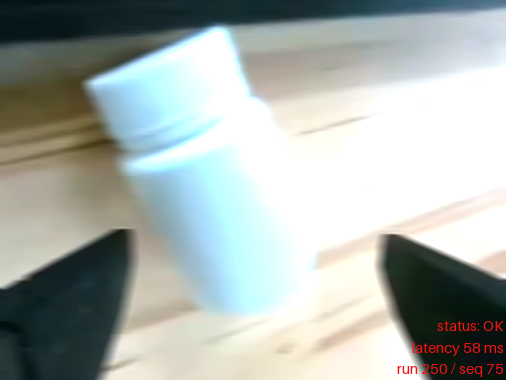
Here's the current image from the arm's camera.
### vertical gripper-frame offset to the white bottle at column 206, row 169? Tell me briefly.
I'd say 3 cm up.

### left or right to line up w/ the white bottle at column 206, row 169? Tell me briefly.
Easy: left.

